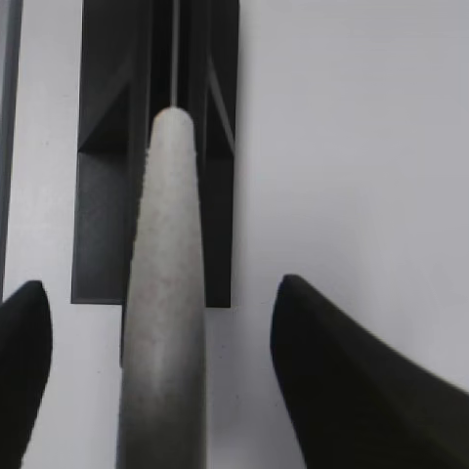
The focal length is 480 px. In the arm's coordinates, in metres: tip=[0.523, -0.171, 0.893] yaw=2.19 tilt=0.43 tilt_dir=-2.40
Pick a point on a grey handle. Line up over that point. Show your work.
Grey handle: pixel (167, 292)
Where the gripper would land: (164, 317)
Gap right in the picture ≈ 0.001 m
Gap up in the picture ≈ 0.010 m
Picture right, in the arm's axes = (cos(yaw), sin(yaw)) = (cos(2.19), sin(2.19)) = (-0.580, 0.814)
Picture up, in the arm's axes = (-sin(yaw), cos(yaw)) = (-0.814, -0.580)
Move = gap right × picture right + gap up × picture up = 0.001 × (-0.580, 0.814) + 0.010 × (-0.814, -0.580) = (-0.009, -0.005) m
Target = tip + move = (0.523, -0.171) + (-0.009, -0.005) = (0.514, -0.176) m
Length of the move = √((-0.009)² + (-0.005)²) = 0.010 m
Lined up before the move (within 0.02 m)? 0.010 < 0.02, so yes
